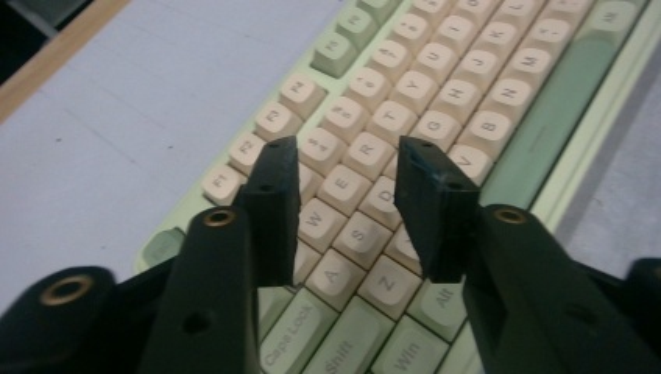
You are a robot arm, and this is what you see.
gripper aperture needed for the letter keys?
1.7 cm, roughly.
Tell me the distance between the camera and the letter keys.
Roughly 14.6 cm.
